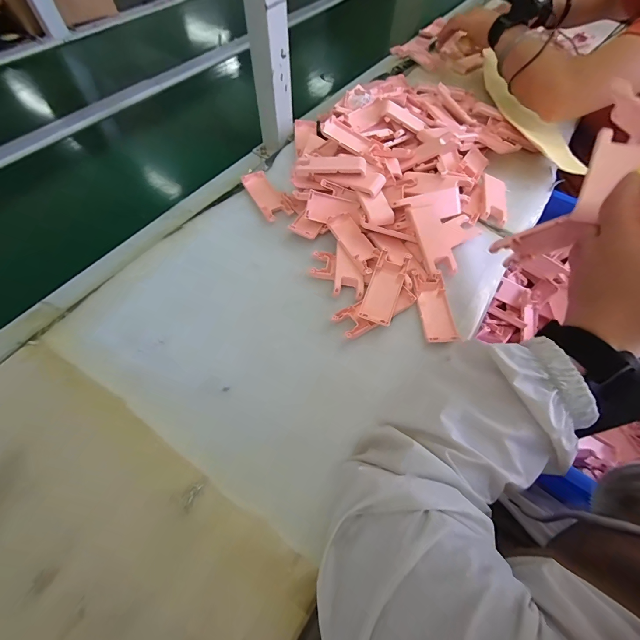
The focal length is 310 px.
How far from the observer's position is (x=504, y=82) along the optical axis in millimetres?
628

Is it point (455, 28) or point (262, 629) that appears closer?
point (262, 629)

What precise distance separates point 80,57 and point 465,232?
1011 mm

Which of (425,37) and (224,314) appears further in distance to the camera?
(425,37)

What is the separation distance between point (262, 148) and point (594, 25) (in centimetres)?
92.4

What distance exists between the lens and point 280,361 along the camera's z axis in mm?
381

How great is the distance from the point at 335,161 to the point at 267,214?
0.406 feet

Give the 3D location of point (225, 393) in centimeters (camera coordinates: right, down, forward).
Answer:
(-10.2, 7.9, 33.9)

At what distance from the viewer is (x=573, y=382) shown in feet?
0.669

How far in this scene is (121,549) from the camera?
0.267m

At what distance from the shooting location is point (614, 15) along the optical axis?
755 mm

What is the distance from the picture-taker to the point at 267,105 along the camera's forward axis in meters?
0.526

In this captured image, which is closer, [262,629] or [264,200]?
[262,629]

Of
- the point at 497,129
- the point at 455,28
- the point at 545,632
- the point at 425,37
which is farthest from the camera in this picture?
the point at 425,37

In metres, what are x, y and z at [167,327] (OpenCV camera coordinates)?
(-0.177, 0.009, 0.367)

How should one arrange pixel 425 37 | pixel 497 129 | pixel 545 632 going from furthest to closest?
pixel 425 37
pixel 497 129
pixel 545 632

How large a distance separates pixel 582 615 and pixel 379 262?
0.335 m

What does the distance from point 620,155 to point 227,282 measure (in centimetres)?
41.3

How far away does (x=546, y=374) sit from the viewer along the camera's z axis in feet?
0.689

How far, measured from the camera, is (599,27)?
78.8 cm

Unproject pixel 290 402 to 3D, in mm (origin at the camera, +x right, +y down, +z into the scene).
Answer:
(-33, 93, 354)

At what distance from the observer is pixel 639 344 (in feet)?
0.653

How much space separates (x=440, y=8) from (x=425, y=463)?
164.9 cm
